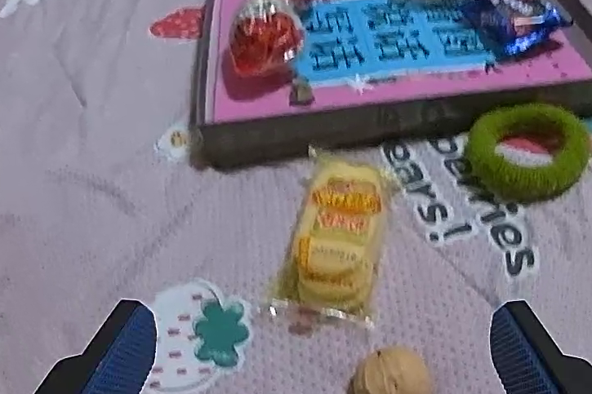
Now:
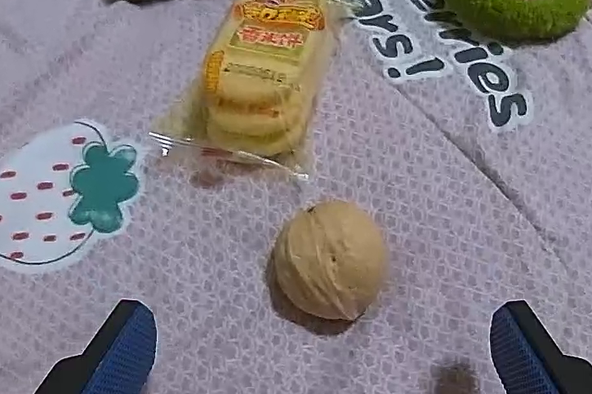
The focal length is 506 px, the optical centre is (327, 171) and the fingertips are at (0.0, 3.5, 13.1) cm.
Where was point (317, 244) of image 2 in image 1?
[384, 376]
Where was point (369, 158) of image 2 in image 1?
[417, 308]
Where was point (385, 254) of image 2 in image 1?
[430, 379]
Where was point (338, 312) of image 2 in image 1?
out of view
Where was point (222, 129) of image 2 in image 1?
[310, 292]
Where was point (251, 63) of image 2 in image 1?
[331, 246]
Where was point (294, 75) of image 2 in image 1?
[362, 253]
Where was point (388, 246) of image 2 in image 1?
[432, 373]
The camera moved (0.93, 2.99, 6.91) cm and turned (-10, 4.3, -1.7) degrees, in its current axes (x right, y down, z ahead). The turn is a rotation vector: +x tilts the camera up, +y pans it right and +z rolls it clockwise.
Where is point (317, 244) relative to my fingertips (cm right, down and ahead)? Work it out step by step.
In image 1: (384, 376)
Lens distortion: too large to triangulate
Depth by eye ~ 14.0 cm
Right of the camera = (x - centre x) * depth / focal length = (317 - 327) * 14.0 / 506 = -0.3 cm
Down from the camera = (y - centre y) * depth / focal length = (244 - 171) * 14.0 / 506 = 2.0 cm
Offset = (right, down, depth) - fingertips = (-0.3, 2.0, 14.0) - (0.0, 3.5, 13.1) = (-0.3, -1.5, 0.9) cm
Would closing now pinch that exact spot? maybe
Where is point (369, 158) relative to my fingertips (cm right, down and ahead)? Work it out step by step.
In image 1: (417, 308)
Lens distortion: too large to triangulate
Depth by eye ~ 17.8 cm
Right of the camera = (x - centre x) * depth / focal length = (369 - 327) * 17.8 / 506 = 1.5 cm
Down from the camera = (y - centre y) * depth / focal length = (158 - 171) * 17.8 / 506 = -0.5 cm
Offset = (right, down, depth) - fingertips = (1.5, -0.5, 17.8) - (0.0, 3.5, 13.1) = (1.5, -4.0, 4.7) cm
Would closing now pinch that exact spot? no
